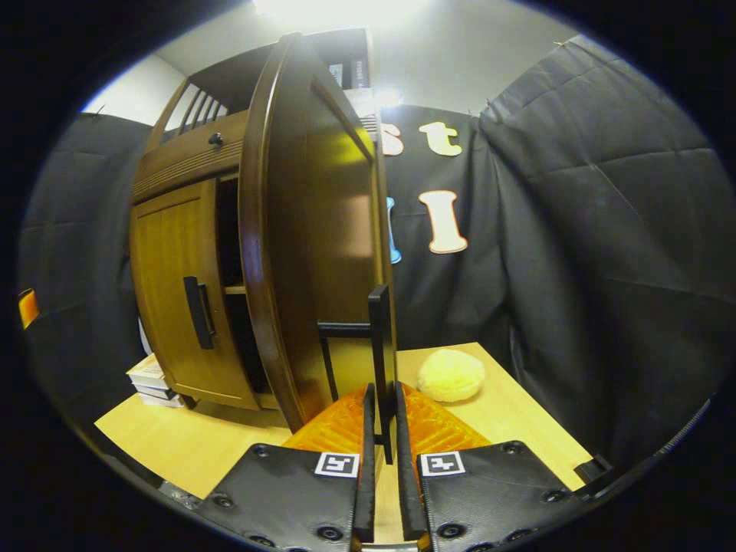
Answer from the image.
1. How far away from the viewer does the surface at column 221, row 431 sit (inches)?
Around 16.6 inches
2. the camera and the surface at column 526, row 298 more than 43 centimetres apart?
Yes
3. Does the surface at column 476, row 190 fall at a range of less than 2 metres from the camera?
Yes
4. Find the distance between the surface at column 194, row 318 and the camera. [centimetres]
Around 36.1 centimetres
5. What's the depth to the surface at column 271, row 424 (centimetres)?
Around 48.7 centimetres
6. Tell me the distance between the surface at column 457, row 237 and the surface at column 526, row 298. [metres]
Around 0.456 metres
